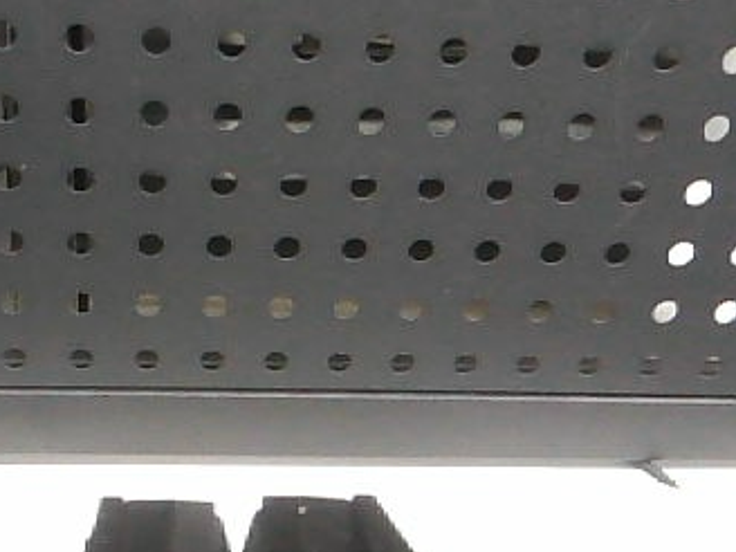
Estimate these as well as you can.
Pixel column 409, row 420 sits 29 cm from the camera.
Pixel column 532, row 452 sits 30 cm from the camera.
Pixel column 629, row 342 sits 29 cm from the camera.
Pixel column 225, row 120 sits 25 cm from the camera.
